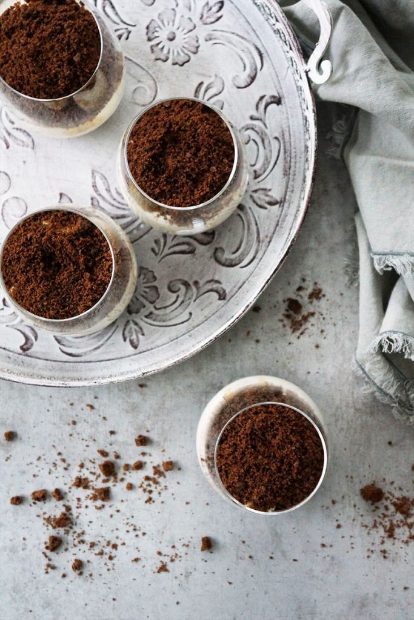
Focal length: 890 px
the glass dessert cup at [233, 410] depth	622 mm.
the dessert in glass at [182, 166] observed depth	578 mm.
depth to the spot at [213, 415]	628 mm.
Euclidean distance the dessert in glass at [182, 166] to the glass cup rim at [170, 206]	27 mm.
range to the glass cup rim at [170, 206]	577 mm.
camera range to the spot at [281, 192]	633 mm.
